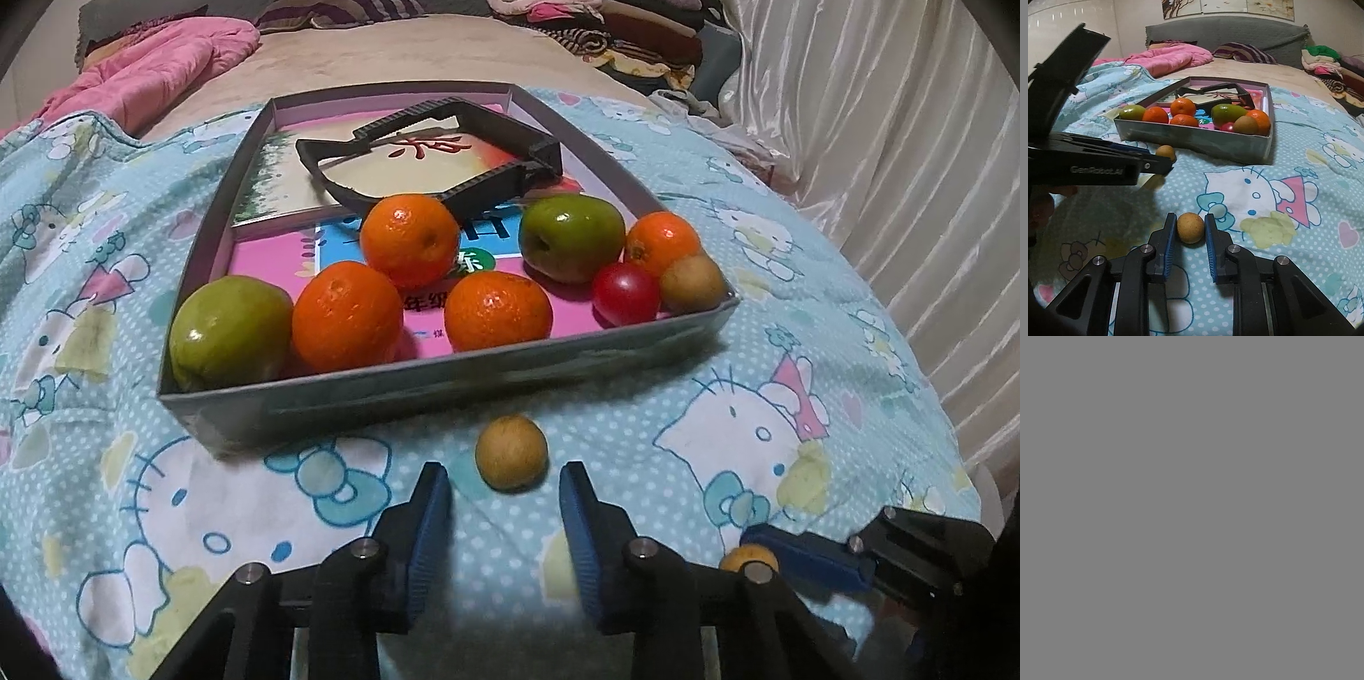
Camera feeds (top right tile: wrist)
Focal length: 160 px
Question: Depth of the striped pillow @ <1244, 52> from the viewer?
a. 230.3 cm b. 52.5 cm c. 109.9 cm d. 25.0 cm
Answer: c. 109.9 cm

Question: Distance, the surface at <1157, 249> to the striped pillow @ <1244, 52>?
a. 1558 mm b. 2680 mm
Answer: a. 1558 mm

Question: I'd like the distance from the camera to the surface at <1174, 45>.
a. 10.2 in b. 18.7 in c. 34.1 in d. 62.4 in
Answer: d. 62.4 in

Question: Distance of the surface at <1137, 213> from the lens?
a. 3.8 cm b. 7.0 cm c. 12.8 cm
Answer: c. 12.8 cm

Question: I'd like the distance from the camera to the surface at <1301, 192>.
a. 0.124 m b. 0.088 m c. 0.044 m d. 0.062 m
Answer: a. 0.124 m

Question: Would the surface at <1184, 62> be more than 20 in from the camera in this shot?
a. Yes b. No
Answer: a. Yes

